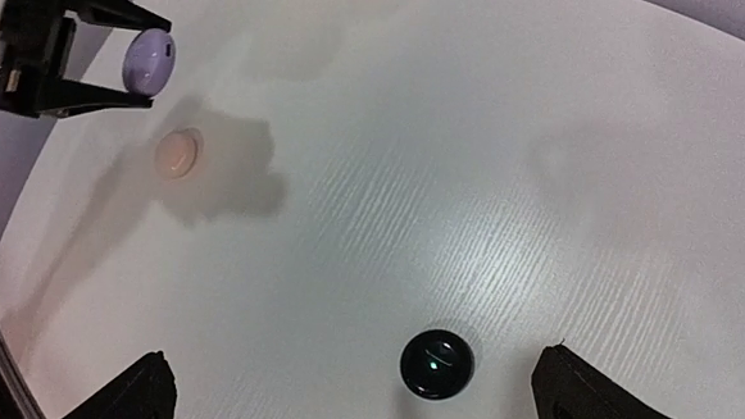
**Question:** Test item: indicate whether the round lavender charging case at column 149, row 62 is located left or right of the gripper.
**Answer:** left

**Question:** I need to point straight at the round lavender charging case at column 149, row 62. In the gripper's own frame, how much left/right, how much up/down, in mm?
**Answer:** left by 129 mm, up by 35 mm

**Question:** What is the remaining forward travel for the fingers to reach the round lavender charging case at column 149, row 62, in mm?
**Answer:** 198 mm

